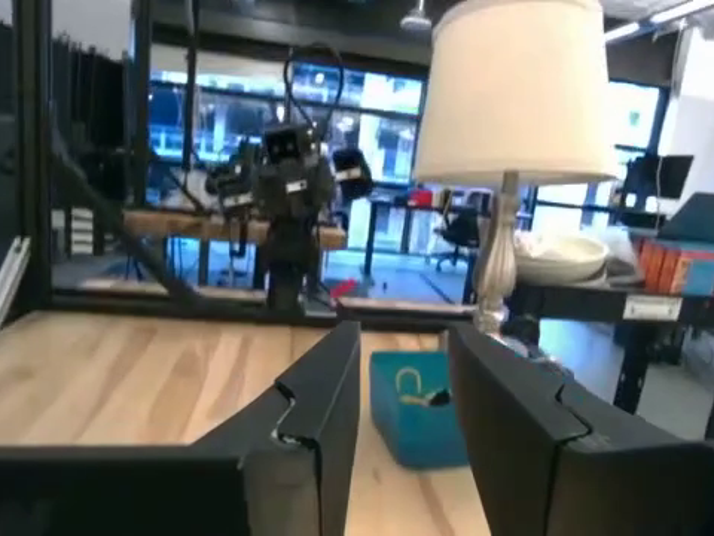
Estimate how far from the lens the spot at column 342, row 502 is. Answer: ~8.3 centimeters.
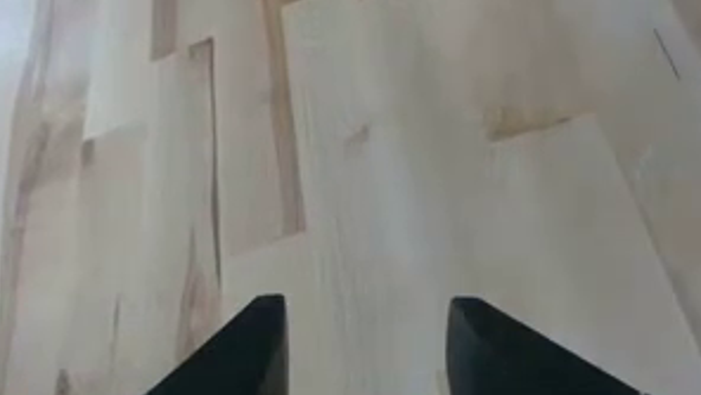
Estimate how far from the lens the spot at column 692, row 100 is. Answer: ~30.7 centimeters.
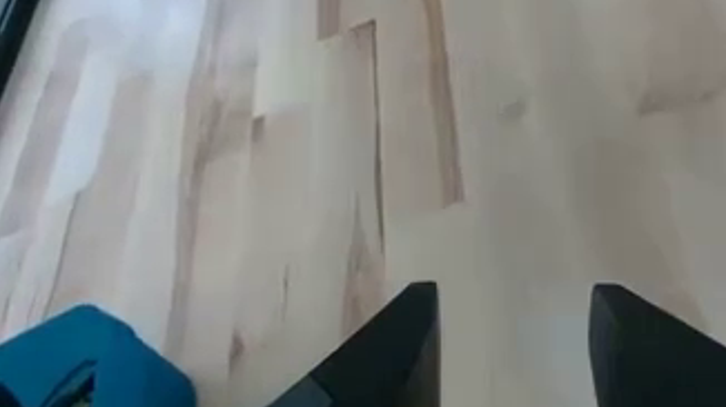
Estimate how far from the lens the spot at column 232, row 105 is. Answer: ~47.2 centimeters.
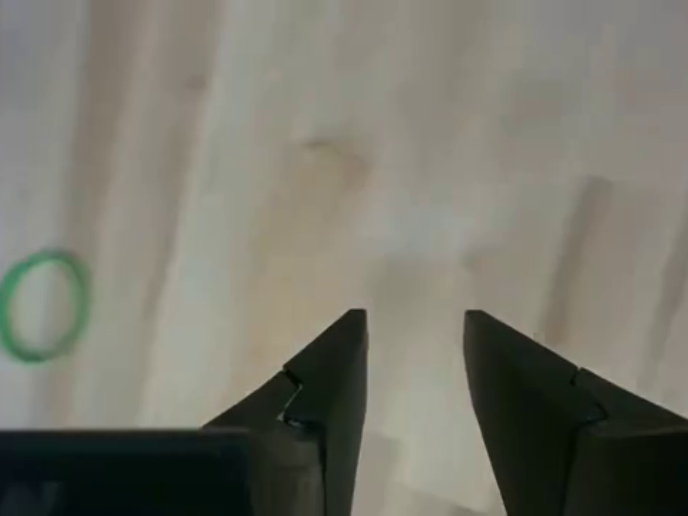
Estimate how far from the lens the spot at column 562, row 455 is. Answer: ~6.2 centimeters.
